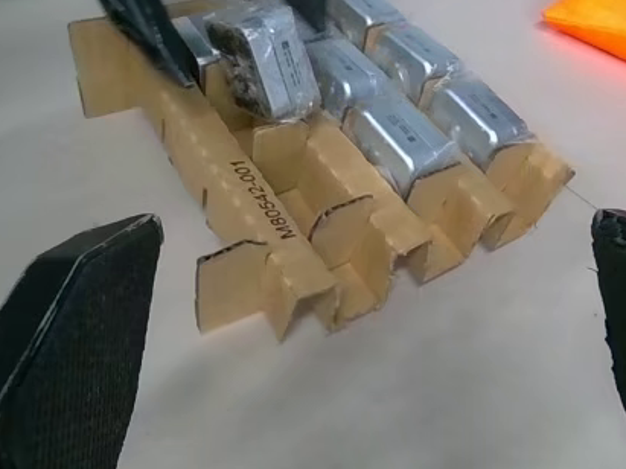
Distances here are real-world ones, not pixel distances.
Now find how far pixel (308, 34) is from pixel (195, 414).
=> 17.7 centimeters
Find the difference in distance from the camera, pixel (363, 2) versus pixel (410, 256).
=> 6.5 centimeters
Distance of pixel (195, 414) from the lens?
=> 21.0 centimeters
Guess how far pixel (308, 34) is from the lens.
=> 28.2 centimeters
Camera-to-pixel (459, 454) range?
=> 21.4 centimeters
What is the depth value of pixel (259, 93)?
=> 23.7 centimeters
